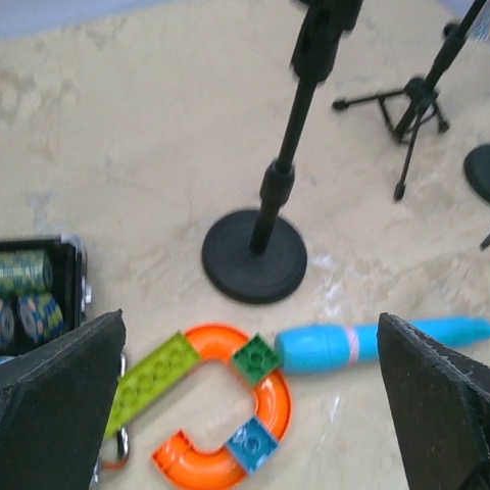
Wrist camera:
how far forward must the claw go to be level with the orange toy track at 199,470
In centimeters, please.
Something like 1.8 centimeters.
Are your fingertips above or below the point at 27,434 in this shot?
The fingertips appear above the point at 27,434 in the shot.
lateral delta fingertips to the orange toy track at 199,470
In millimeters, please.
51 millimeters left, roughly.
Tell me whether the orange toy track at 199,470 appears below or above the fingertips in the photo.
In the photo, the orange toy track at 199,470 is below the fingertips.
